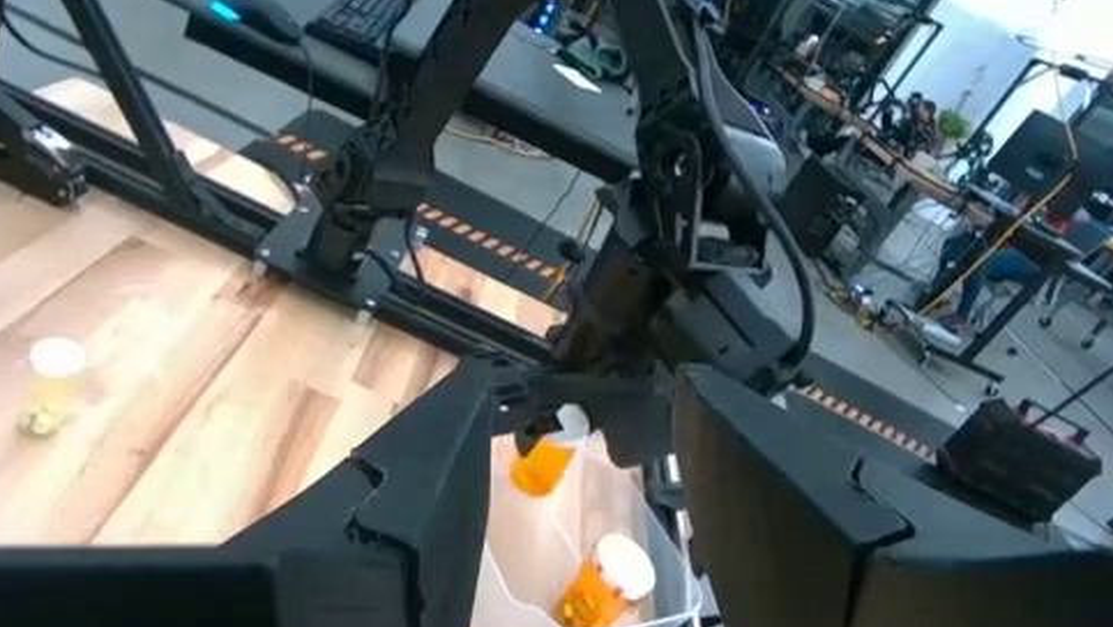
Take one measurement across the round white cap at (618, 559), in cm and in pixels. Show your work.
True size: about 4.6 cm
Edge pixels: (600, 540), (650, 591)
Size in pixels = sqrt((650 - 600)^2 + (591 - 540)^2) = 71 px
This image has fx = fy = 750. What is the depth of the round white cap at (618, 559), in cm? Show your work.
Distance = focal length * true size / size in pixels = 750 * 4.6 / 71 = 48.6 cm
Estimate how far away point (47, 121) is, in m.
0.709
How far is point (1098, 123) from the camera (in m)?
4.927
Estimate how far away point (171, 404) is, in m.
0.531
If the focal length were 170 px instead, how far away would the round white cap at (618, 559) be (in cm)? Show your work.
Distance = focal length * true size / size in pixels = 170 * 4.6 / 71 = 11.0 cm
